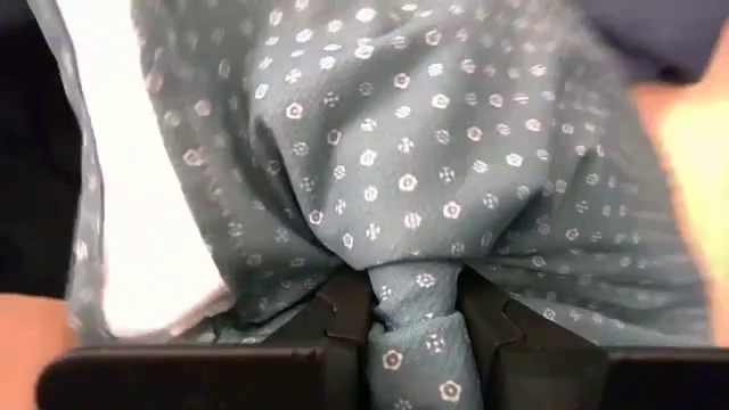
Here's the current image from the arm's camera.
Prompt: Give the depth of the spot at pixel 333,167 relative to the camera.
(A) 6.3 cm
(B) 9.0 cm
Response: B

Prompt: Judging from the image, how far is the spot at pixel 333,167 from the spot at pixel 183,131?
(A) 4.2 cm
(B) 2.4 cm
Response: A

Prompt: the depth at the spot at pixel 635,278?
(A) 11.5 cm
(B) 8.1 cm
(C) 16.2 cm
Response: A

